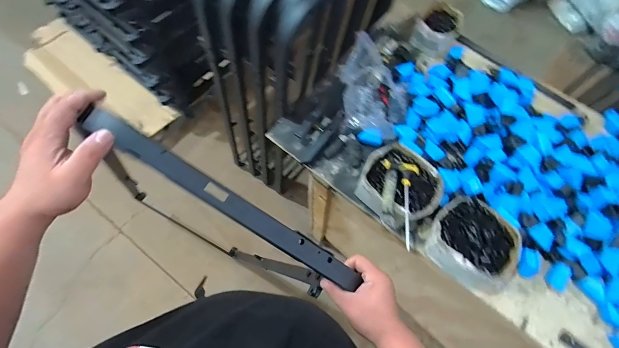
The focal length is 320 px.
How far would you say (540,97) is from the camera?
939mm

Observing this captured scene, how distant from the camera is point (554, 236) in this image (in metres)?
0.677

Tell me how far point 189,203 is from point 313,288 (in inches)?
43.20

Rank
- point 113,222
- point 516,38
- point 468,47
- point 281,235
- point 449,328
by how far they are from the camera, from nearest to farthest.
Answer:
point 281,235 < point 468,47 < point 449,328 < point 113,222 < point 516,38

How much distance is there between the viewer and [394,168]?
0.711 metres

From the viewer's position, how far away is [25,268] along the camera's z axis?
0.349 meters

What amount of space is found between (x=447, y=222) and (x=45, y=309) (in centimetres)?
158.7

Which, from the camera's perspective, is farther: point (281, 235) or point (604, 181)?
point (604, 181)

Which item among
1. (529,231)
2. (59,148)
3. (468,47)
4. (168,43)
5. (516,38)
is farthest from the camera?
(516,38)

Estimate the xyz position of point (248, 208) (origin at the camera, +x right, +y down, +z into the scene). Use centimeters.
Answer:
(-8.8, 5.0, 46.6)

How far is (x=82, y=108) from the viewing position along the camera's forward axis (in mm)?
377

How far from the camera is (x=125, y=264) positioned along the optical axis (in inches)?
58.40

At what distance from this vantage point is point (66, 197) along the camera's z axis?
0.341m

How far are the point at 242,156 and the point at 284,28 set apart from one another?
101.3 centimetres

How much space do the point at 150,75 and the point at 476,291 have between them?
4.581ft

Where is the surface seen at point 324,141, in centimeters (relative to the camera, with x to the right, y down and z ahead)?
(3.7, -8.1, 79.4)

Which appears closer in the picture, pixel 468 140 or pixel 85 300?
pixel 468 140

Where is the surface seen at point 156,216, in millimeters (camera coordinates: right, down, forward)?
(-729, 204, 1532)

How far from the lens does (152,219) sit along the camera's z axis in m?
1.530

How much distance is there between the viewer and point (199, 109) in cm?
158.0

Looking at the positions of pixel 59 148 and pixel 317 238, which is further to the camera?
pixel 317 238

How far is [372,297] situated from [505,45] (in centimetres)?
232.8

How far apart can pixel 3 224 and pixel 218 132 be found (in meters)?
1.302
